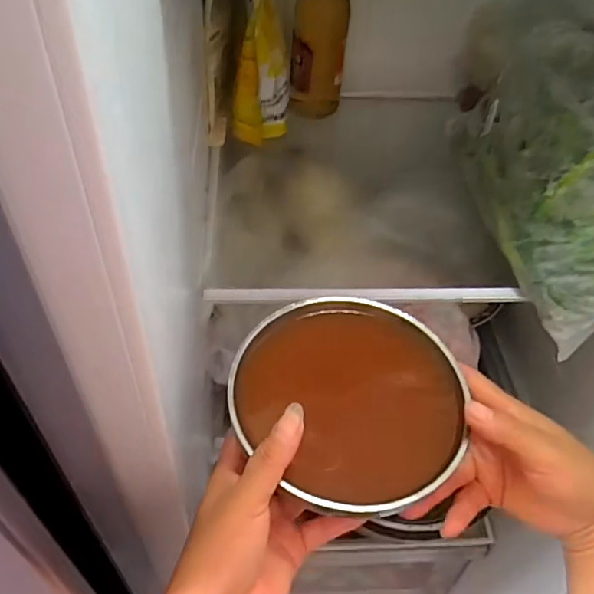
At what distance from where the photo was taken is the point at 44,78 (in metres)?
0.161

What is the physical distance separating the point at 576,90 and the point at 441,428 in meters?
0.306

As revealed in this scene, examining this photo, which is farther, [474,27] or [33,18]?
[474,27]

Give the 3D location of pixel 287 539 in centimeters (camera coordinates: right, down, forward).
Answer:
(-0.6, 15.3, 34.7)

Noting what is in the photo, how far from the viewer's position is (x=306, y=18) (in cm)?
59.5

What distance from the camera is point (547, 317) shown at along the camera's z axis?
468 mm

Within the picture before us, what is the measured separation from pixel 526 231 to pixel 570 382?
0.867 feet

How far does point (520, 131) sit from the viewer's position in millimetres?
492

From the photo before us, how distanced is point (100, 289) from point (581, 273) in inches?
14.88

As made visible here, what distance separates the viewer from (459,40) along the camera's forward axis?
2.281 ft

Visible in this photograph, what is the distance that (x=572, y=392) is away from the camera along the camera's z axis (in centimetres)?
64.5

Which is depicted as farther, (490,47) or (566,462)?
(490,47)

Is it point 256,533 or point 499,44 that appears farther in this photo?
point 499,44

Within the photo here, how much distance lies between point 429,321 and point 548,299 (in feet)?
0.417

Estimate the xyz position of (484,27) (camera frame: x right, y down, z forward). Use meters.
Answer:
(0.224, -0.321, 0.673)

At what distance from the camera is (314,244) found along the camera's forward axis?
672 millimetres

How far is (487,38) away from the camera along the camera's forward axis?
67.5cm

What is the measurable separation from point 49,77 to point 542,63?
1.460ft

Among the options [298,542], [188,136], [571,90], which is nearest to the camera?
[298,542]

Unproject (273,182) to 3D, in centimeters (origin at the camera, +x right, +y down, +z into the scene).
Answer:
(-2.9, -13.9, 67.4)

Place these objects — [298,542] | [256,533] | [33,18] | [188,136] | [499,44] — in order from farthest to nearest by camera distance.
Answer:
[499,44] > [188,136] > [298,542] > [256,533] > [33,18]

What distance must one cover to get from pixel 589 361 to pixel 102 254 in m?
0.572

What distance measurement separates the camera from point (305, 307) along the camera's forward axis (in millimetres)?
400
